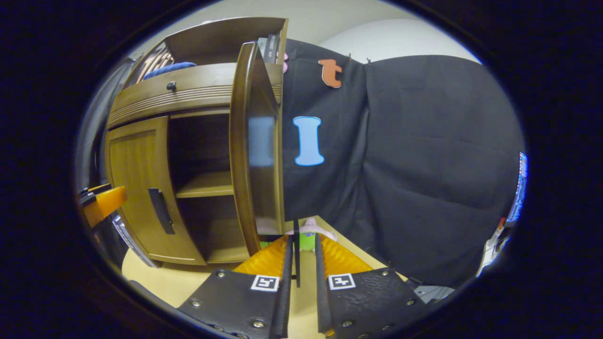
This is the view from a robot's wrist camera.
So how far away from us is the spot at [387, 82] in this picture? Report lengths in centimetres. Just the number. 76.1
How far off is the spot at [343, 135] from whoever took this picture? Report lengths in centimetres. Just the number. 93.4
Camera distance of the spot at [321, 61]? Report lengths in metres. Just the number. 0.769
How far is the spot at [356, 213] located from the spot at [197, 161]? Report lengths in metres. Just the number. 1.158
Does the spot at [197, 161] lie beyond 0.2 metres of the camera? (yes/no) yes
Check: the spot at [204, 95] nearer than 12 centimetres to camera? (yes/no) no
